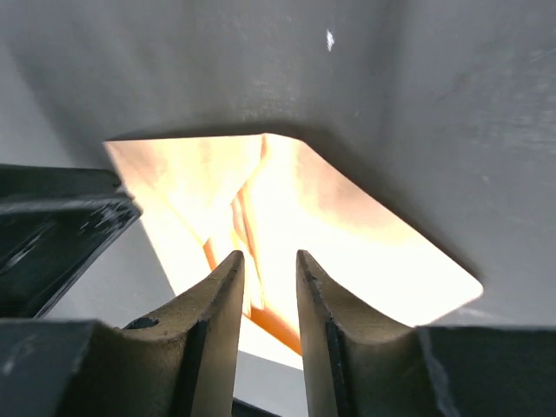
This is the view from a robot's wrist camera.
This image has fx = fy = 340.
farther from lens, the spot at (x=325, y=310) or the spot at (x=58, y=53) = spot at (x=58, y=53)
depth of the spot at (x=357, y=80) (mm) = 129
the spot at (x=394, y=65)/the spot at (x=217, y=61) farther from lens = spot at (x=217, y=61)
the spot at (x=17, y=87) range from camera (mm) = 203
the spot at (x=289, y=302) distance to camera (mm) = 211
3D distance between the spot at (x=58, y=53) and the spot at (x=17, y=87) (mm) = 49
